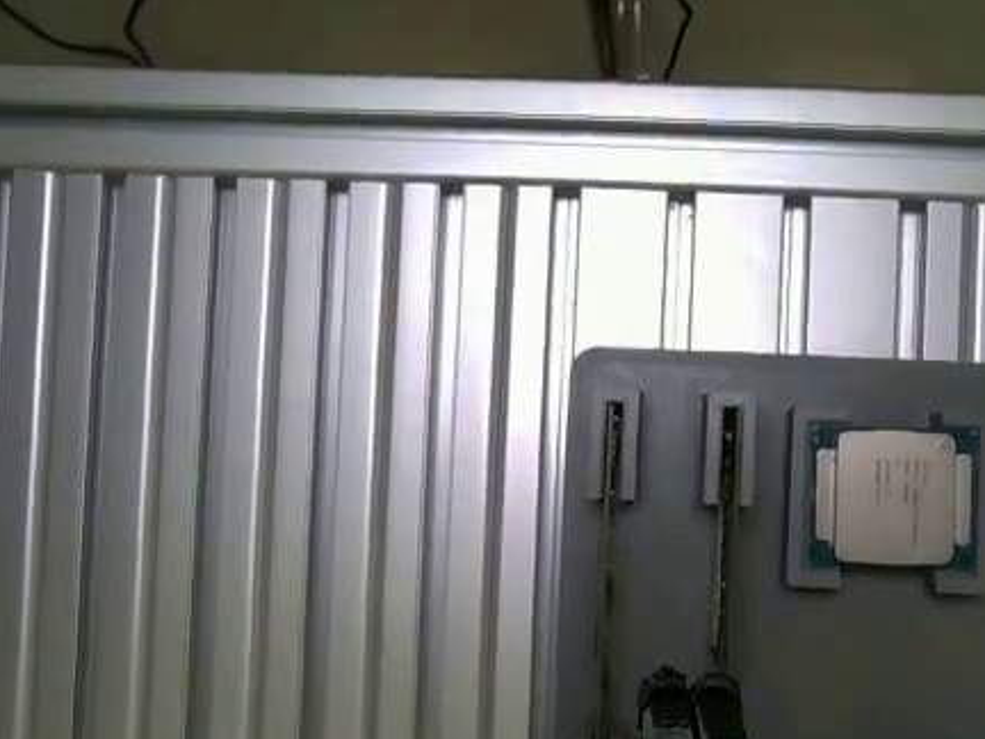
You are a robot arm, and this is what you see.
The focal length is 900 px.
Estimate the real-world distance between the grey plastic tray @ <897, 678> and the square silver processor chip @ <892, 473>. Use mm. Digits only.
69

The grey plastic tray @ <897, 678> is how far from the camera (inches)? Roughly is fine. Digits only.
12

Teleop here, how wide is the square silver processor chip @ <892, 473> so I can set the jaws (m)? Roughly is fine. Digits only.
0.04

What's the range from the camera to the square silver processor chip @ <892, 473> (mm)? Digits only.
281

